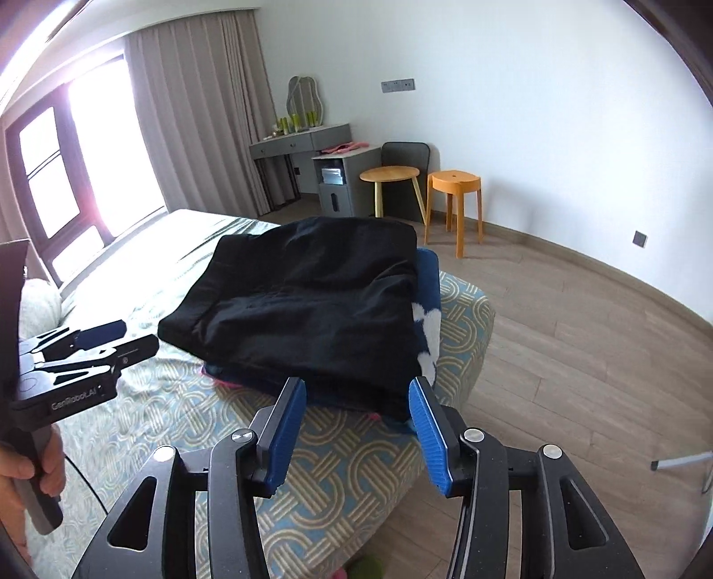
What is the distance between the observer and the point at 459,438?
0.256 feet

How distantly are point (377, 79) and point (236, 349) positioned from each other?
2087 millimetres

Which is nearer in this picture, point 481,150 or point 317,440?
point 317,440

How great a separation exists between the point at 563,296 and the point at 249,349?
55.62 inches

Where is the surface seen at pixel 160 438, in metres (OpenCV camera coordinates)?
(-0.272, 0.174, 0.275)

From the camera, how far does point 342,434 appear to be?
26.9 centimetres

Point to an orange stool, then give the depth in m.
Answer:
(456, 182), 1.266 m

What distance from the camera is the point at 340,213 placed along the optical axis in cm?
197.0

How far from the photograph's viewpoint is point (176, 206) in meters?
1.848

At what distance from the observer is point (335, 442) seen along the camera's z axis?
0.861 ft

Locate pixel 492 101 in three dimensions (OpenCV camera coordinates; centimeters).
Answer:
(78.7, -123.0, 111.2)

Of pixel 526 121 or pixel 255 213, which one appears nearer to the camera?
pixel 526 121

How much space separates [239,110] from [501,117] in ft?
7.316

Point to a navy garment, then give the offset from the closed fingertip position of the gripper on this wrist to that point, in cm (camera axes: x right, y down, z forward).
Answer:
[427,311], offset (6.7, -3.6, 13.4)

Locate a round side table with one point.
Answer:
(391, 173)

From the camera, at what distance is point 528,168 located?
1.235m

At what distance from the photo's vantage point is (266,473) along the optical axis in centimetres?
6.6

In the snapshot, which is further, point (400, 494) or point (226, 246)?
point (226, 246)

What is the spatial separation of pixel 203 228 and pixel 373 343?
3.202 ft

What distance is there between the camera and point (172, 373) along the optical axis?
0.375 meters
